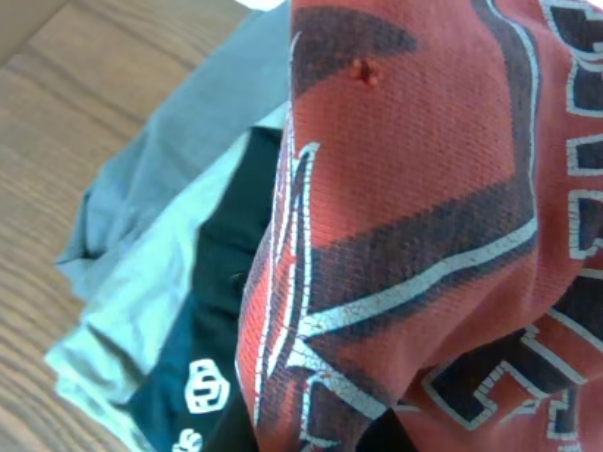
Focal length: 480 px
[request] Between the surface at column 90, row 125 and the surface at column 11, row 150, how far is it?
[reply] Approximately 2.5 inches
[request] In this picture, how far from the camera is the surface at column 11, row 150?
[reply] Approximately 14.5 inches
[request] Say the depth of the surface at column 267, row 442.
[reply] Approximately 2.6 inches
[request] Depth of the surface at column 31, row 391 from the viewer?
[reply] Approximately 12.0 inches
